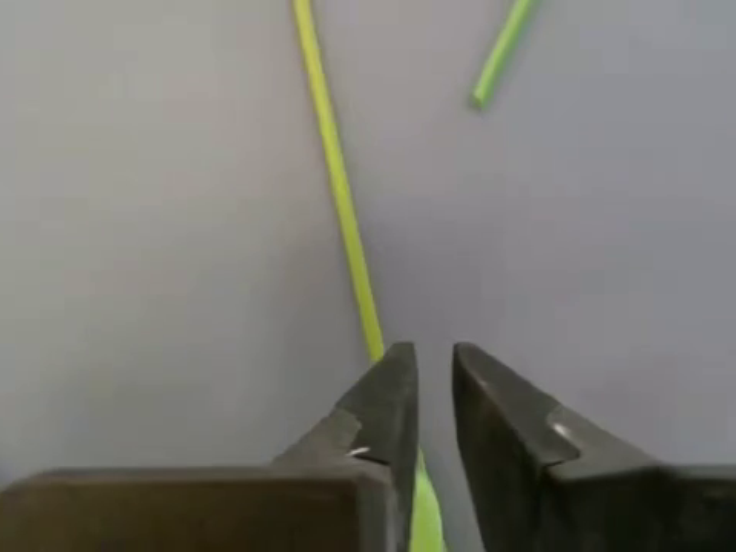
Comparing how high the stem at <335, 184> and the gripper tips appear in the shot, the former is higher.
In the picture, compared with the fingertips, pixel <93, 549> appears lower.
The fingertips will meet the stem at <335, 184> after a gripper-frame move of 1.0 inches to the left, 1.3 inches up and 1.6 inches forward.
